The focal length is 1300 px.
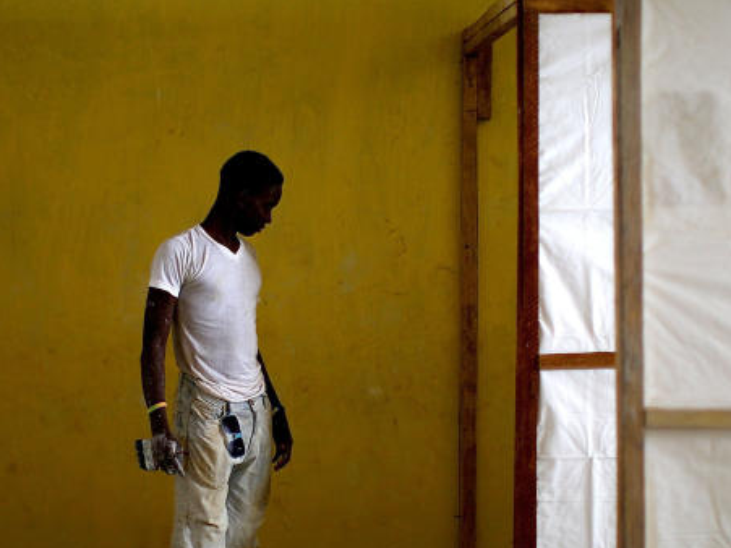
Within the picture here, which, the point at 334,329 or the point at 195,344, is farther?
the point at 334,329

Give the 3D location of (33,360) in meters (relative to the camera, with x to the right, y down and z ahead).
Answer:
(-1.39, 0.36, 5.30)

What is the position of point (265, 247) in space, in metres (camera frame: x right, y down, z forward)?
(-0.42, -0.11, 5.41)

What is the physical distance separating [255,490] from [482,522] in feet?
5.37

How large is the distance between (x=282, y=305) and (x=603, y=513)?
70.3 inches

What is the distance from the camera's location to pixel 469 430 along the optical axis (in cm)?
548

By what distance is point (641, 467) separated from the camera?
9.75ft

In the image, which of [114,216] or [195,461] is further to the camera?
[114,216]

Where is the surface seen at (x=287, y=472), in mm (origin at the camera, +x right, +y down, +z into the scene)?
(-325, 834, 5412)

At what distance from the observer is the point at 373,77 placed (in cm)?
548

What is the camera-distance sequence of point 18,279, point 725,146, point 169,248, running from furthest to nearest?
point 18,279 → point 169,248 → point 725,146

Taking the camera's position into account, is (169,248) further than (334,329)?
No

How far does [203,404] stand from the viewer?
403 centimetres

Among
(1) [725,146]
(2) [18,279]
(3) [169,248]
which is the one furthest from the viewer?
(2) [18,279]

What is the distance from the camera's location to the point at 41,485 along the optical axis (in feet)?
17.3

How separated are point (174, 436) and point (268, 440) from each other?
0.35 meters

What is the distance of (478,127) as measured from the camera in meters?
5.54

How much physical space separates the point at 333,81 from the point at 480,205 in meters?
0.80

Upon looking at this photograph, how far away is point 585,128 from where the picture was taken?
4.21m

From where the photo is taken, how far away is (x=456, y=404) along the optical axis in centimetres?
554

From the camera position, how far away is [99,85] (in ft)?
17.5

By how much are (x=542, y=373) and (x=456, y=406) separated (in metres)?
1.42

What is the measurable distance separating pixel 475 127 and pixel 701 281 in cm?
254
